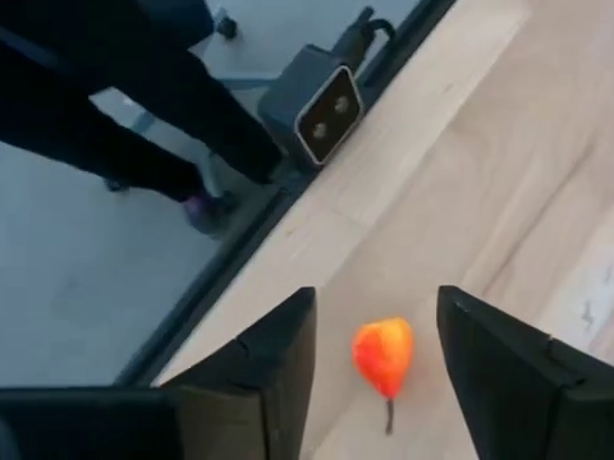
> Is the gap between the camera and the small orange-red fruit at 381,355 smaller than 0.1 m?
No
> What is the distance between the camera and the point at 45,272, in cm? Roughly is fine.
136 cm
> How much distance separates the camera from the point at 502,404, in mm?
69 mm
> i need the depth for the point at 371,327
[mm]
188 mm
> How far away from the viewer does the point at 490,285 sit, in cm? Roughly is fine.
20 cm
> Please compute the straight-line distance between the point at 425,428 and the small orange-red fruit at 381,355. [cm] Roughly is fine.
4 cm
